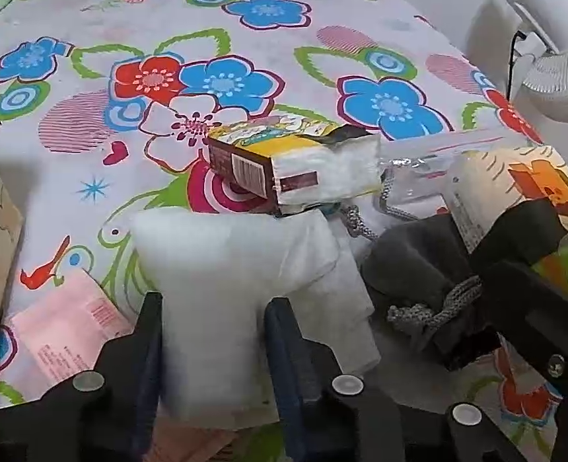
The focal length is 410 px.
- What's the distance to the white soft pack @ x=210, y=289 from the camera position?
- about 11.3 centimeters
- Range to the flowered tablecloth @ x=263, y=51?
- about 29.0 centimeters
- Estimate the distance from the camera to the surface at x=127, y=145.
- about 21.1 centimeters
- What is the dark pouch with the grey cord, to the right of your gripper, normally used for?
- Holding small items
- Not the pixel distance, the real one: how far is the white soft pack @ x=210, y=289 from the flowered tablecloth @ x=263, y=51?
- about 23.4 centimeters
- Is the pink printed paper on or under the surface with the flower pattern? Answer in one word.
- On
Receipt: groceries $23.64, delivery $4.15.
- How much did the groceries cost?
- The groceries cost $23.64.
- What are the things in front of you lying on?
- They are lying on a pale tablecloth printed with colourful flowers.
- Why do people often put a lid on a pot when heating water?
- A lid keeps the heat in so the water boils faster.
